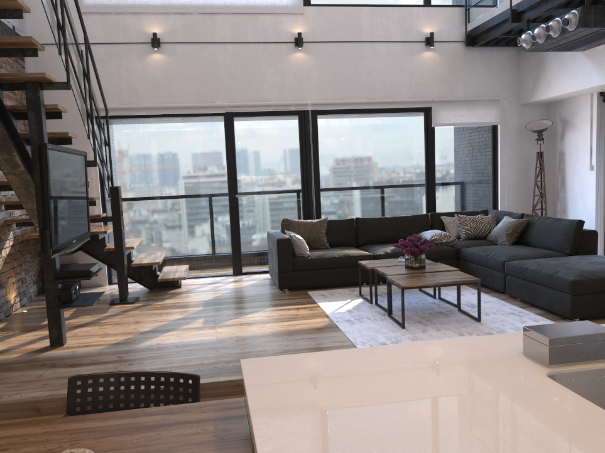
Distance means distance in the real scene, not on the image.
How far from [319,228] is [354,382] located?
513cm

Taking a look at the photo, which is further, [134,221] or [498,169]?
[498,169]

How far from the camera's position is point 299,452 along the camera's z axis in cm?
106

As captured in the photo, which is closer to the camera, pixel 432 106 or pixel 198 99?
pixel 198 99

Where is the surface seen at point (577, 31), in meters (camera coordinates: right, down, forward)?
(2.60, -1.84, 5.30)

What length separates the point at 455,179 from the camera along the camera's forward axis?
753 centimetres

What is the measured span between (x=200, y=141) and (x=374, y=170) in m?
2.26

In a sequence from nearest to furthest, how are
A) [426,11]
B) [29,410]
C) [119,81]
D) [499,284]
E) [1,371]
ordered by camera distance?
[29,410], [1,371], [499,284], [119,81], [426,11]

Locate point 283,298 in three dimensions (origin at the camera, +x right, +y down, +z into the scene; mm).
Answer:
(-197, 733, 5613)

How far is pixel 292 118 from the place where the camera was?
7.09m

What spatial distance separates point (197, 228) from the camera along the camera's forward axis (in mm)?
6986

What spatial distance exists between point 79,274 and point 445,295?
3338mm

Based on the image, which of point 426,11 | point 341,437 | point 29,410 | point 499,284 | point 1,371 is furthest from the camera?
point 426,11

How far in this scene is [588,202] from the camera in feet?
22.4

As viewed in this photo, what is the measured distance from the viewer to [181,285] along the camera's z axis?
6458mm

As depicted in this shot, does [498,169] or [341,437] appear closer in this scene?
[341,437]

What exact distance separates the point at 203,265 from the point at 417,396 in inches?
234

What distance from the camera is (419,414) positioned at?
3.94 feet

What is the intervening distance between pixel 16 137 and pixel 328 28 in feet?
13.3

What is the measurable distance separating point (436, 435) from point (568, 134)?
23.0 feet

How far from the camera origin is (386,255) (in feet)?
20.0

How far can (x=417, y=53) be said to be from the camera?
721cm

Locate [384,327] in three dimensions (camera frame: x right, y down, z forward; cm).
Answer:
(65, 80, 439)
